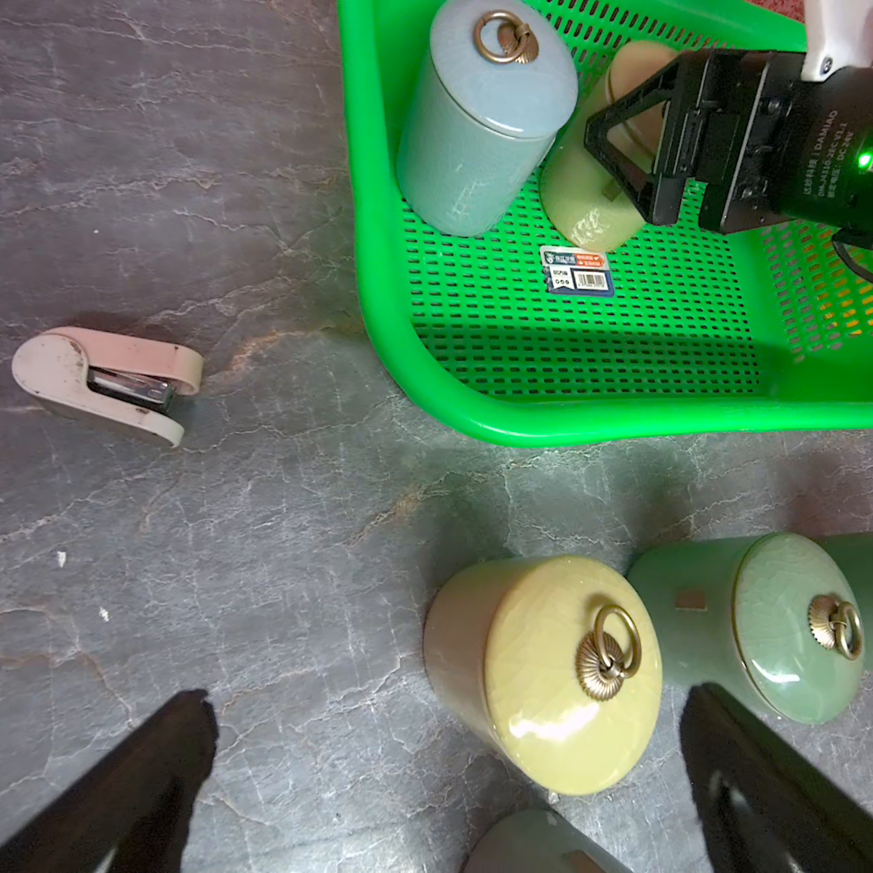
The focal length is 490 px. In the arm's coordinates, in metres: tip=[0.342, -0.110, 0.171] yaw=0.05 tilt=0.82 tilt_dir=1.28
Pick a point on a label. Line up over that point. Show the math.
Label: at (577, 270)
Going straight down, the gripper lands at: (337, 638)
Error right in the picture ≈ 0.150 m
Error up in the picture ≈ 0.220 m
Picture right, in the arm's axes = (cos(yaw), sin(yaw)) = (cos(0.05), sin(0.05)) = (0.999, 0.050)
Picture up, in the arm's axes = (-sin(yaw), cos(yaw)) = (-0.050, 0.999)
Move = error right × picture right + error up × picture up = 0.150 × (0.999, 0.050) + 0.220 × (-0.050, 0.999) = (0.139, 0.227) m
Goal = tip + move = (0.342, -0.110) + (0.139, 0.227) = (0.481, 0.117) m
Length of the move = √(0.139² + 0.227²) = 0.266 m
Already lined up (within 0.02 m)? 0.266 ≥ 0.02, so no
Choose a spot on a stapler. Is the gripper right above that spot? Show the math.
Stapler: at (106, 377)
Going straight down, the gripper lands at: (337, 638)
Error right in the picture ≈ -0.109 m
Error up in the picture ≈ 0.106 m
Picture right, in the arm's axes = (cos(yaw), sin(yaw)) = (cos(0.05), sin(0.05)) = (0.999, 0.050)
Picture up, in the arm's axes = (-sin(yaw), cos(yaw)) = (-0.050, 0.999)
Move = error right × picture right + error up × picture up = -0.109 × (0.999, 0.050) + 0.106 × (-0.050, 0.999) = (-0.114, 0.100) m
Goal = tip + move = (0.342, -0.110) + (-0.114, 0.100) = (0.228, -0.010) m
Length of the move = √((-0.114)² + 0.100²) = 0.152 m
Lined up (within 0.02 m)? 0.152 ≥ 0.02, so no
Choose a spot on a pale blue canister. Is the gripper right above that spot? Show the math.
Pale blue canister: at (499, 89)
Going straight down, the gripper lands at: (337, 638)
Error right in the picture ≈ 0.049 m
Error up in the picture ≈ 0.233 m
Picture right, in the arm's axes = (cos(yaw), sin(yaw)) = (cos(0.05), sin(0.05)) = (0.999, 0.050)
Picture up, in the arm's axes = (-sin(yaw), cos(yaw)) = (-0.050, 0.999)
Move = error right × picture right + error up × picture up = 0.049 × (0.999, 0.050) + 0.233 × (-0.050, 0.999) = (0.037, 0.235) m
Goal = tip + move = (0.342, -0.110) + (0.037, 0.235) = (0.379, 0.125) m
Length of the move = √(0.037² + 0.235²) = 0.238 m
Lined up (within 0.02 m)? 0.238 ≥ 0.02, so no
